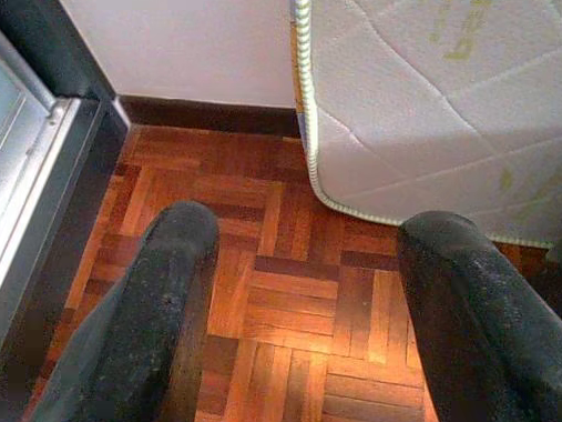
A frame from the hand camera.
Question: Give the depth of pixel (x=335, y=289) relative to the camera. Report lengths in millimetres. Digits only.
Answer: 676

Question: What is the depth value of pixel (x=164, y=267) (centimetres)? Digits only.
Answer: 7.0

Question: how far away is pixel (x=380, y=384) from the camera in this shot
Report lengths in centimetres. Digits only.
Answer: 61.6

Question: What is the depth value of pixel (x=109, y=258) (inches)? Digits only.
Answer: 28.7

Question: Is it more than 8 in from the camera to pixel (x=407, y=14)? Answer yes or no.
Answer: Yes.

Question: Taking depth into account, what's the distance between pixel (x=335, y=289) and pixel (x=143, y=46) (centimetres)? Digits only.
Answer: 45.3

